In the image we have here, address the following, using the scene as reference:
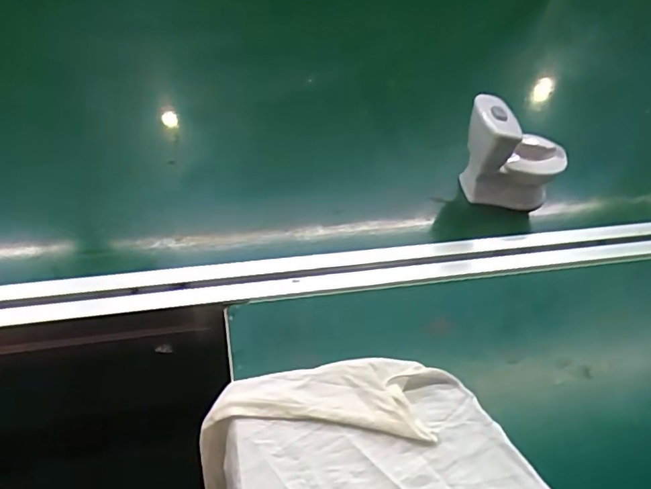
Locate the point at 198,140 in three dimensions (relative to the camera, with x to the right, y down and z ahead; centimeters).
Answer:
(-23.8, -19.5, 98.8)

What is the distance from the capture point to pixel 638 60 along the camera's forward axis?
1.606 meters

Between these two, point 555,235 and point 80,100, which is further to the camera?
point 80,100

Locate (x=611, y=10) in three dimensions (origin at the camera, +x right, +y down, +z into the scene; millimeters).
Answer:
(769, -629, 1413)

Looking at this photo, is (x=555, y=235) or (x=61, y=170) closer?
(x=555, y=235)

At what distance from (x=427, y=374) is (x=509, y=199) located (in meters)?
0.245

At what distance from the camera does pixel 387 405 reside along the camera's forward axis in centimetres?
36.6

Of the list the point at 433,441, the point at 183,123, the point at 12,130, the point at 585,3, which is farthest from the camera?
the point at 585,3

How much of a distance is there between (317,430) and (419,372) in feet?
0.280

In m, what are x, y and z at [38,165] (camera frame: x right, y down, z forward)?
(-0.598, -0.164, 1.094)

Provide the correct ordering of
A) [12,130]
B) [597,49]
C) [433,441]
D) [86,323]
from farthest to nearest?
[597,49] > [12,130] > [86,323] > [433,441]

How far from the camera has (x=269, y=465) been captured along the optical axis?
342 millimetres

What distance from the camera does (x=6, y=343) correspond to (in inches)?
15.80

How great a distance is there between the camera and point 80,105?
0.956 metres

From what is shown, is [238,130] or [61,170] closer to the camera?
[238,130]

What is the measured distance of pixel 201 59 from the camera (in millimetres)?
785

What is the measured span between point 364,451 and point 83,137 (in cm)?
89.3

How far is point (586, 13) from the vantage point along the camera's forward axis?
4.561 feet

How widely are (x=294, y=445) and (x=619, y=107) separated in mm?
1823

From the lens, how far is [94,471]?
986 millimetres

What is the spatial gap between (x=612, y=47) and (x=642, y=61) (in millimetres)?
150

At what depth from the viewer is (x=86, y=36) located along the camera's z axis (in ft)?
2.711

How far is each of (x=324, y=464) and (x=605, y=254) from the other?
0.338 m
